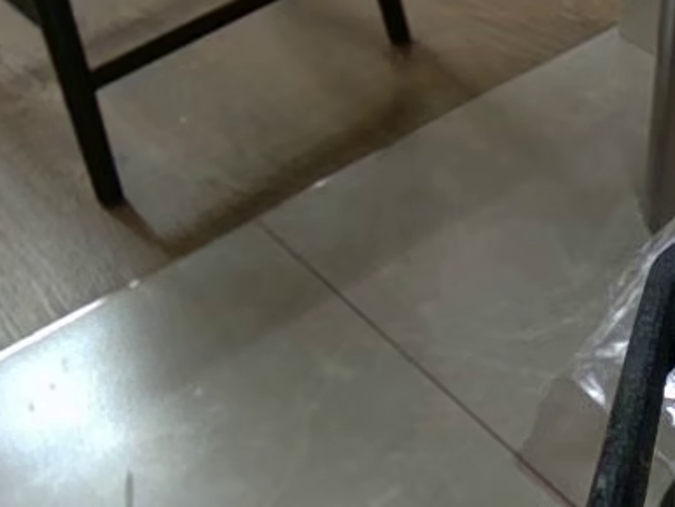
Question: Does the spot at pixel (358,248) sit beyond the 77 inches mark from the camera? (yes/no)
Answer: No

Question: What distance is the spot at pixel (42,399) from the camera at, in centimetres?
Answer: 110.4 centimetres

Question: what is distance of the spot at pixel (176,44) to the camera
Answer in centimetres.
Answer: 126.2 centimetres

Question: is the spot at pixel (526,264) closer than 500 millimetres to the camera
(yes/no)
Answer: No

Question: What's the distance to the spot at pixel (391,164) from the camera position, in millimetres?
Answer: 1281 millimetres

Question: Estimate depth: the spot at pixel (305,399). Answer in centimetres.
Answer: 105.2 centimetres

